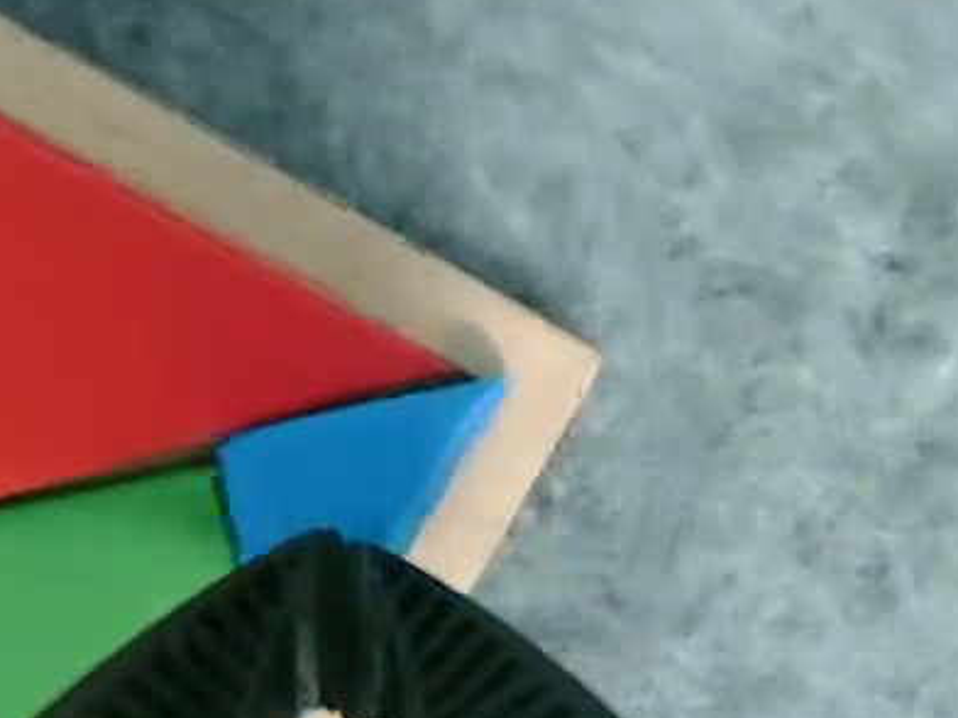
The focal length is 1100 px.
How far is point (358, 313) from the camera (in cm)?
12.3
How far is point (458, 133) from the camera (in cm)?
12.8
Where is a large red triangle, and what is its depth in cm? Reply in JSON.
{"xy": [25, 328], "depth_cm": 12.2}
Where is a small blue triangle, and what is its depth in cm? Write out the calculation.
Pixel: (362, 470)
Opposite edges: (356, 403), (385, 547)
Size in the image = √((385 - 356)² + (547 - 403)²) = 147 px
Real size ≈ 1.7 cm
Depth = focal length · real size / size in the image = 1100 · 1.7 / 147 = 12.7 cm
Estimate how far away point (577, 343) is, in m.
0.124
